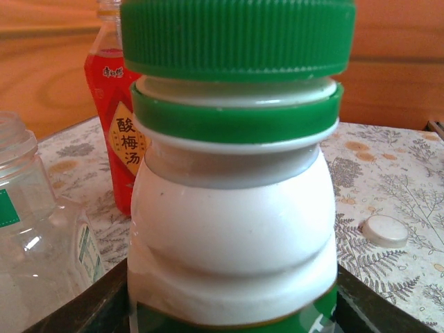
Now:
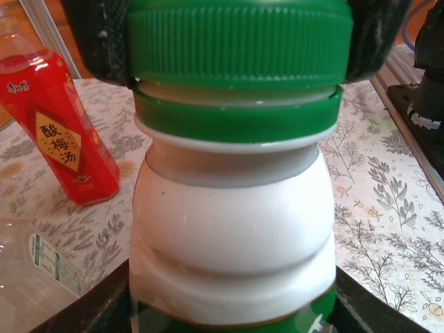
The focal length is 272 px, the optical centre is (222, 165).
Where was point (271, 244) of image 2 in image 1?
moved
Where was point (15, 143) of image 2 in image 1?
[74, 143]
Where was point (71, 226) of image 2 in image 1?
[110, 235]
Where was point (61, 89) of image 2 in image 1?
hidden
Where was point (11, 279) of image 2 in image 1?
[51, 270]
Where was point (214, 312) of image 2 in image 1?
moved
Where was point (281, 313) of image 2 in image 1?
moved
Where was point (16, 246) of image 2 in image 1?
[65, 231]
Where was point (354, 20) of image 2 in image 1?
moved
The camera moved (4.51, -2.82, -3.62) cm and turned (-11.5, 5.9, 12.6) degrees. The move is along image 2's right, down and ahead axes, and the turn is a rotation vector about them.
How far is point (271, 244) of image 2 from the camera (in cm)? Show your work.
Same point in image 1: it moved, so can't triangulate
Depth by eye ≈ 4.4 cm
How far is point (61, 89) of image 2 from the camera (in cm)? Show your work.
Same point in image 1: hidden, so can't triangulate
Depth by eye ≈ 25.8 cm
